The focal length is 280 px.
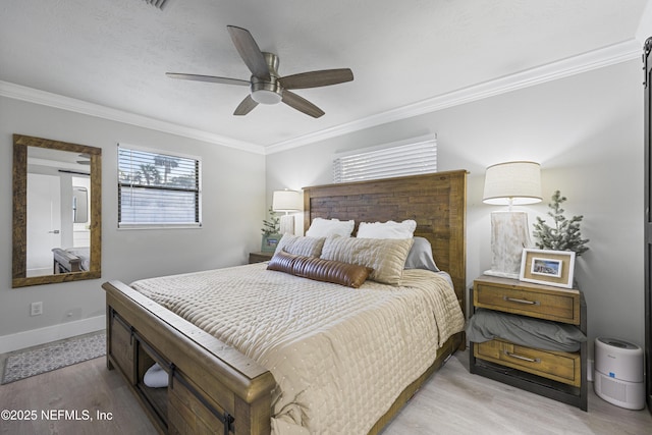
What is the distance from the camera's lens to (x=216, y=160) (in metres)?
4.22

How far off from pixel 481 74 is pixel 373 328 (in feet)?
7.65

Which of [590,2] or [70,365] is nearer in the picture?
[590,2]

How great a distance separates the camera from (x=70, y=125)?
3.01 m

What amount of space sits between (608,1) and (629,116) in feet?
2.88

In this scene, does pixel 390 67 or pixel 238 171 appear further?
pixel 238 171

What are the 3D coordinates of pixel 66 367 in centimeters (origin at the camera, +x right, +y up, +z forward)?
(-217, -125, 237)

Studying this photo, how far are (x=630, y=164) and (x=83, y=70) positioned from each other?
436 cm

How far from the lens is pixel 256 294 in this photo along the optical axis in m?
1.94

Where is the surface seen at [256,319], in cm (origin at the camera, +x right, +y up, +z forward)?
(-36, -53, 146)

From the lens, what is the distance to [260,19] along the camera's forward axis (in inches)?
69.8

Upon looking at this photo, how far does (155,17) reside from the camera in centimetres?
176

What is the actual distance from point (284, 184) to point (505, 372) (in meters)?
3.58

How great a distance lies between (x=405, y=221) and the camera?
2.93m

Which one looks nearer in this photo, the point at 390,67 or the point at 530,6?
the point at 530,6

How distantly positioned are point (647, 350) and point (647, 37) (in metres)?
2.04

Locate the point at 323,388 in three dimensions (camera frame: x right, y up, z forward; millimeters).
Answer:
(-10, -684, 1130)

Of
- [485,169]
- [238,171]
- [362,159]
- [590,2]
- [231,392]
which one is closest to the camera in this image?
[231,392]

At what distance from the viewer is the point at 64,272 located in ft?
9.72

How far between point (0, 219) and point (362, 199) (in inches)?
140

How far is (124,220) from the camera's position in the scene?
3.39 metres

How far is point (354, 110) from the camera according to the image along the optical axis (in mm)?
3244

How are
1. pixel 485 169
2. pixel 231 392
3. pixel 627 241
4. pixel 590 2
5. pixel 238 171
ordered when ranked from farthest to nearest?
pixel 238 171 → pixel 485 169 → pixel 627 241 → pixel 590 2 → pixel 231 392
